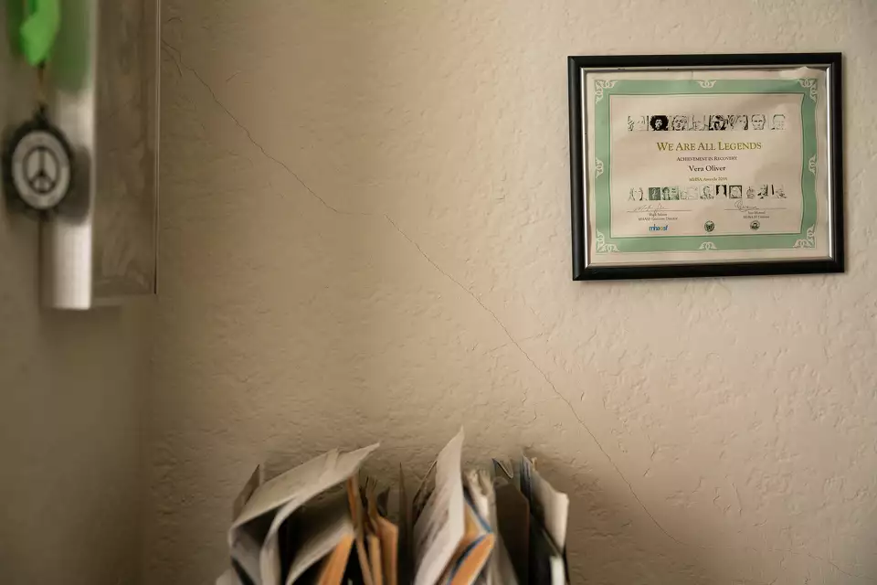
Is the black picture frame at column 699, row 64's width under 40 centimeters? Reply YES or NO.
YES.
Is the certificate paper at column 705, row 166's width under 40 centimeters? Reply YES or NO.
YES.
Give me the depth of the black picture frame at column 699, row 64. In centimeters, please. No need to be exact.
About 93 centimeters from the camera.
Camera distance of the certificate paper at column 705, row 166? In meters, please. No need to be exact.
Roughly 0.93 meters.
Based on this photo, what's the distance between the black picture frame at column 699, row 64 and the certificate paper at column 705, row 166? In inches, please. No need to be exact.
Roughly 5 inches.
